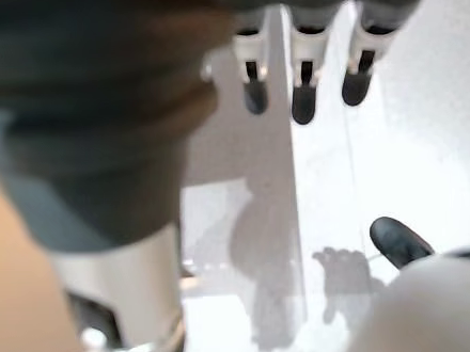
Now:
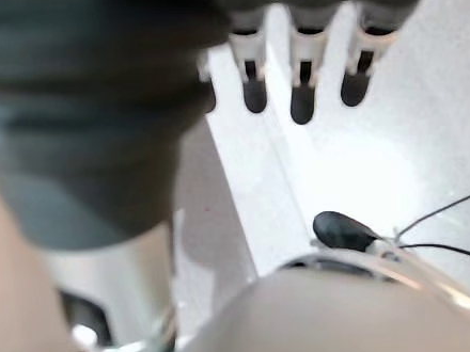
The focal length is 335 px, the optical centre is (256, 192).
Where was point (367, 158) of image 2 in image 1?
[446, 175]
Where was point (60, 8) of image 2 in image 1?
on the gripper
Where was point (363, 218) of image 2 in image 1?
[426, 234]
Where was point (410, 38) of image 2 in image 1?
out of view
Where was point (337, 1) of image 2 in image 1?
on the gripper
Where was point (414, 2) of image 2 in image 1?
on the gripper
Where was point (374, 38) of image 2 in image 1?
on the gripper
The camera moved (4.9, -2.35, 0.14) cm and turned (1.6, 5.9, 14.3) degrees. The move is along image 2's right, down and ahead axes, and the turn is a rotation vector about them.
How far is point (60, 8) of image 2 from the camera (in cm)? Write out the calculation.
In image 1: it moves with the camera, so can't triangulate
Depth ≈ 4.5 cm
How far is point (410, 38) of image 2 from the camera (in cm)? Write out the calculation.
In image 1: out of view, so can't triangulate
Depth ≈ 62.0 cm
